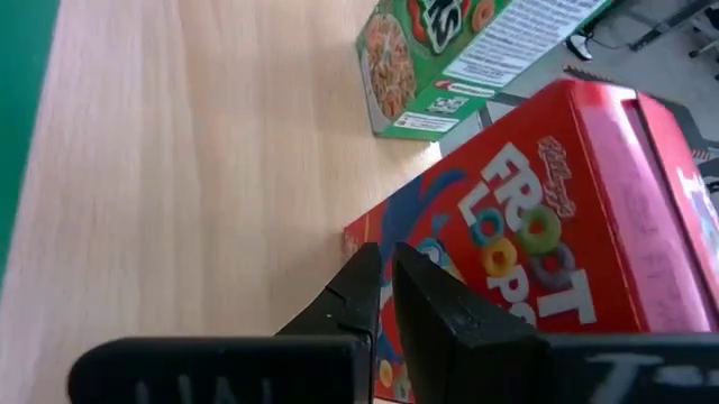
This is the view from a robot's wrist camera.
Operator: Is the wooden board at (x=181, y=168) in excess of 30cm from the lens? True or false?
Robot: False.
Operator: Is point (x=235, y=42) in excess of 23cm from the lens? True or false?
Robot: False.
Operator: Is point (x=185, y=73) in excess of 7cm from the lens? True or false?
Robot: True.
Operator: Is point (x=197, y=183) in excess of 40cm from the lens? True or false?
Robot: False.
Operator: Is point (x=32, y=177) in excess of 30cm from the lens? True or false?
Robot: False.
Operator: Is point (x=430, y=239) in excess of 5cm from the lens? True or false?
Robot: True.
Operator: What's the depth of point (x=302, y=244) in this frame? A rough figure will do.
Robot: 16cm.
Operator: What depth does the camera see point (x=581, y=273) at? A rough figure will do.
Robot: 7cm.
